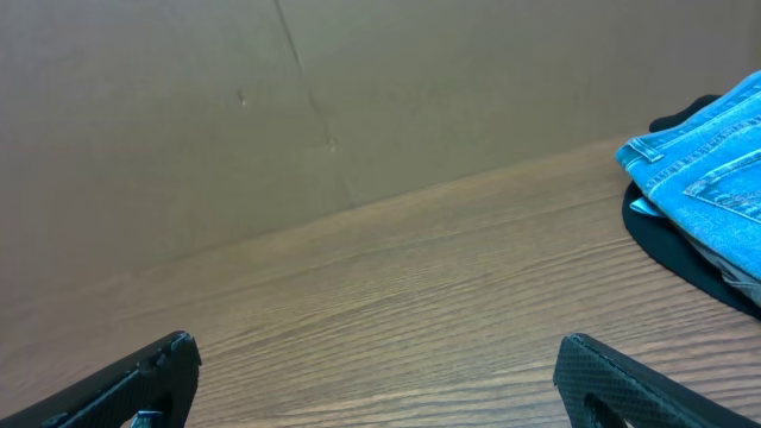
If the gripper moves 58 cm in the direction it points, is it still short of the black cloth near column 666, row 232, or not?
no

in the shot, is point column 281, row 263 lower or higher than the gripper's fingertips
higher

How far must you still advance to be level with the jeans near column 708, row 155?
approximately 27.2 cm

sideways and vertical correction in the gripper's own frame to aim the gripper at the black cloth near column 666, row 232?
right by 26.3 cm, then down by 9.1 cm

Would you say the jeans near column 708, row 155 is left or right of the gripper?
right

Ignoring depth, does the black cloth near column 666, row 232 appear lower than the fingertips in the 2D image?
no

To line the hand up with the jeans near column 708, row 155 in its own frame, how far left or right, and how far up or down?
right by 30.3 cm, then down by 2.7 cm

